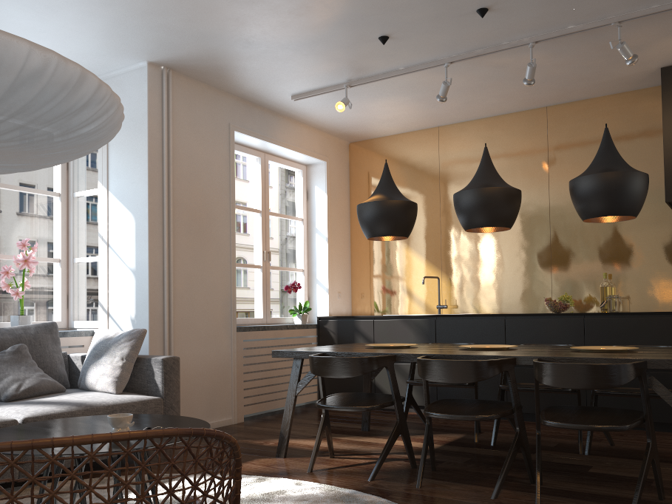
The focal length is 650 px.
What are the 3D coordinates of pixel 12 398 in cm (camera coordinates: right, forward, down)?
(-182, 362, 83)

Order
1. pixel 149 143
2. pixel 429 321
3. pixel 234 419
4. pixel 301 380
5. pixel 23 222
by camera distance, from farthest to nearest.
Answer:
pixel 23 222 → pixel 429 321 → pixel 234 419 → pixel 149 143 → pixel 301 380

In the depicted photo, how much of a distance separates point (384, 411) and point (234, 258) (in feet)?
6.54

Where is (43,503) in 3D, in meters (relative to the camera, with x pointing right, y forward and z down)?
(-0.46, 0.99, 0.39)

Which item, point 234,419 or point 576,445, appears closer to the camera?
point 576,445

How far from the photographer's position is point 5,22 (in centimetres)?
421

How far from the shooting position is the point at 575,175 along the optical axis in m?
5.95

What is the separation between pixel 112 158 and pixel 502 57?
3033 millimetres

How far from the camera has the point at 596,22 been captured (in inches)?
173

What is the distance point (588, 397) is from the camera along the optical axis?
5074 millimetres

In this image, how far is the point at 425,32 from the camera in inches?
177

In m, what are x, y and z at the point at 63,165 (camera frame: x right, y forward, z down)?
(-2.20, 5.29, -0.69)

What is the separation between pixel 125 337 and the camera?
415 cm

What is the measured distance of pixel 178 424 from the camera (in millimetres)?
2567

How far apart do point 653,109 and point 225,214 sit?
12.2ft

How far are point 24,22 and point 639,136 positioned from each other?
483cm

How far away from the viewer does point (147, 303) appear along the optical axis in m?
4.73

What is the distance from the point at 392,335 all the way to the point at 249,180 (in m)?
47.4

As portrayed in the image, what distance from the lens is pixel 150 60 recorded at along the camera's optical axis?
16.0 ft

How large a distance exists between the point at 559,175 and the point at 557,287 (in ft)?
3.33

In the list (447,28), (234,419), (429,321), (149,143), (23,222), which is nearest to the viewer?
(447,28)

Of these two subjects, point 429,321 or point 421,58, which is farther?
point 429,321

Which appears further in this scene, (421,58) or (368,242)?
(368,242)
